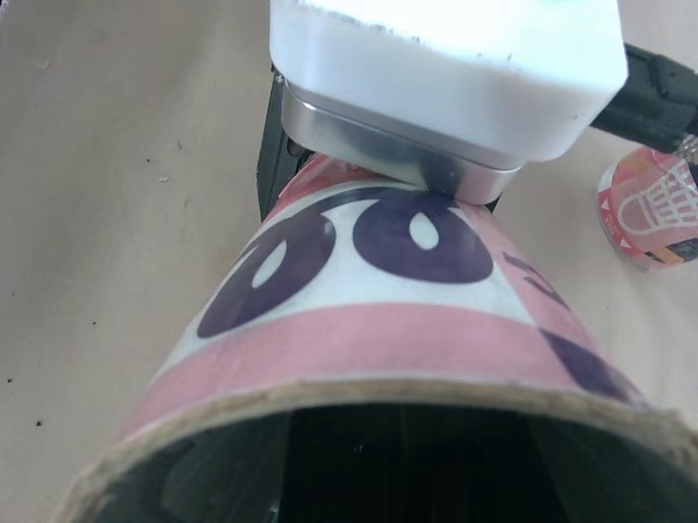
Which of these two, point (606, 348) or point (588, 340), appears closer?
point (588, 340)

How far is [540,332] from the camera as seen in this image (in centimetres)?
4.8

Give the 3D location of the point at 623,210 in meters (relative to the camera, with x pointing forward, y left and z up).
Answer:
(0.211, -0.137, 0.026)

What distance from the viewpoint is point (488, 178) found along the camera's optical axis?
61 mm

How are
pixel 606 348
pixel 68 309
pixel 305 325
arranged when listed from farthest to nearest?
pixel 606 348 > pixel 68 309 > pixel 305 325

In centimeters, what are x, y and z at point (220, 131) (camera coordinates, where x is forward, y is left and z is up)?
(18.7, 5.6, 5.8)

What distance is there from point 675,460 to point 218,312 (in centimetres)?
5.5

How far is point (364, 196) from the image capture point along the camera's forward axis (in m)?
0.067

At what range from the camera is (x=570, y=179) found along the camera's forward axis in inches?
8.96

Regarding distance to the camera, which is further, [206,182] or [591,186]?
[591,186]

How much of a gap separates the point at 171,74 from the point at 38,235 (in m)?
0.087

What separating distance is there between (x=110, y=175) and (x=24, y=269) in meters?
0.046

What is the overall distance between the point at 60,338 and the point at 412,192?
0.146 metres

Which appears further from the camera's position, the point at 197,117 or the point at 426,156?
the point at 197,117

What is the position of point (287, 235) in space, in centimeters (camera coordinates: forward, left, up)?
(6.3, 0.9, 0.4)

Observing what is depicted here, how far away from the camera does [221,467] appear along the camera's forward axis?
0.071m

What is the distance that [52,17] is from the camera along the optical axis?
0.183 meters

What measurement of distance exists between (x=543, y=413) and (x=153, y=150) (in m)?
0.180

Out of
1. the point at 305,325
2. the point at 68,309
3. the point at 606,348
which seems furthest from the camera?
the point at 606,348

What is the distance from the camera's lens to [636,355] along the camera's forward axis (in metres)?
0.209

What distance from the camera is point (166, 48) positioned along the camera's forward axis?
191mm

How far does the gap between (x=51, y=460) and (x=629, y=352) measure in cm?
24.8

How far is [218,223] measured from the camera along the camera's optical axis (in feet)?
0.577
